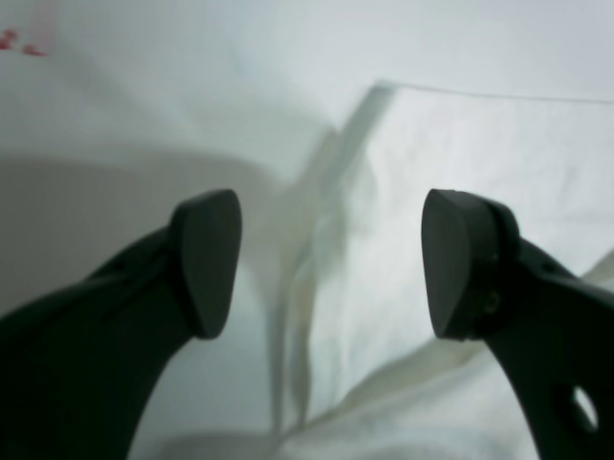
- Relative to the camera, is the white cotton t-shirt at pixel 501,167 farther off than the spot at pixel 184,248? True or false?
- True
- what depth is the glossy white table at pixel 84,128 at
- 148 mm
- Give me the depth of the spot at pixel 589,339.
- 56 mm
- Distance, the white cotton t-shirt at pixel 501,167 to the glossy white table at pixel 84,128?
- 182 mm
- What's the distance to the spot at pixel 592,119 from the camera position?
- 163 mm
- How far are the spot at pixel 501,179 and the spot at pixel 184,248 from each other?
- 145 mm
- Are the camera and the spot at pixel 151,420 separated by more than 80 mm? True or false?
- True
